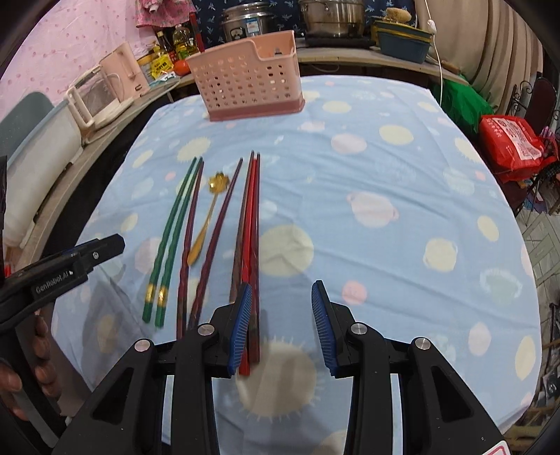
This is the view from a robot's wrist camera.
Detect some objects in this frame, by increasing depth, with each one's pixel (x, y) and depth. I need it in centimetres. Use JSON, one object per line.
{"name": "red chopstick", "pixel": [194, 320], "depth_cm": 16.4}
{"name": "red chopstick", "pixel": [181, 315], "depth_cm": 16.8}
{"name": "green chopstick", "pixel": [163, 292], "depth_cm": 18.3}
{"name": "green chopstick", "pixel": [152, 285], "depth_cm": 19.0}
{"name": "gold spoon", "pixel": [218, 183], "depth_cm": 24.2}
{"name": "pink plastic basket", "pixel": [255, 76], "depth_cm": 27.4}

